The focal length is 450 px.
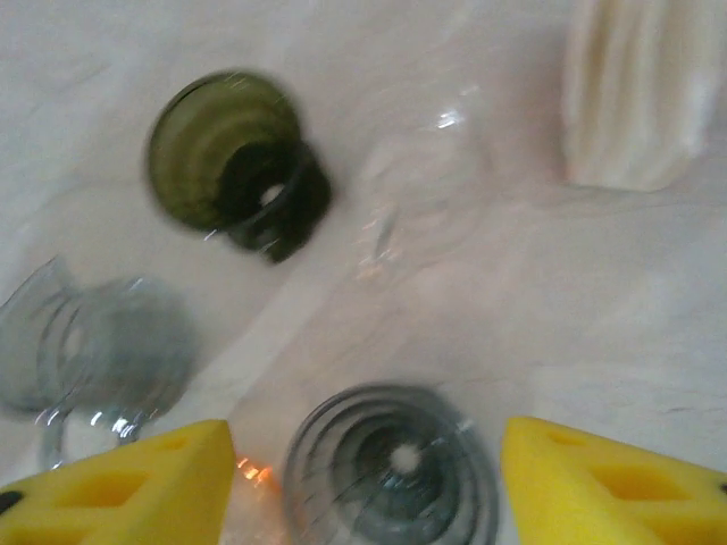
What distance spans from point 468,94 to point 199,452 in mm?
317

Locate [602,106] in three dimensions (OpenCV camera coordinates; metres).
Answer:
(0.133, -0.091, 0.241)

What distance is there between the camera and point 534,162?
30.7 centimetres

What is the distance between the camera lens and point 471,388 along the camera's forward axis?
0.29 meters

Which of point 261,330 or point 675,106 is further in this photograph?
point 261,330

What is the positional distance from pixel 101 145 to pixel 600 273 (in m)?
0.41

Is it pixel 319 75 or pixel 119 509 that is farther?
pixel 319 75

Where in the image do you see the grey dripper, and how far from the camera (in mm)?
(392, 466), 287 mm

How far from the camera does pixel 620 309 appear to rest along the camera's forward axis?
10.97 inches

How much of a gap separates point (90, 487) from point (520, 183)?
29.9cm

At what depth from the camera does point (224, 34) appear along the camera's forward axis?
15.12 inches

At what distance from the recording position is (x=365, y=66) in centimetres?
34.9

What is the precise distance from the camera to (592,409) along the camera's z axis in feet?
0.89

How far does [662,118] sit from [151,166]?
0.958ft

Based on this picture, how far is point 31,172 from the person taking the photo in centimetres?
40.2

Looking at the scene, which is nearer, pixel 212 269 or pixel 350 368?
pixel 350 368

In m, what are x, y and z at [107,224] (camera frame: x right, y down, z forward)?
(-0.211, -0.042, 0.373)

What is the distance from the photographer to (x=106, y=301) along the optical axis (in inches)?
13.71
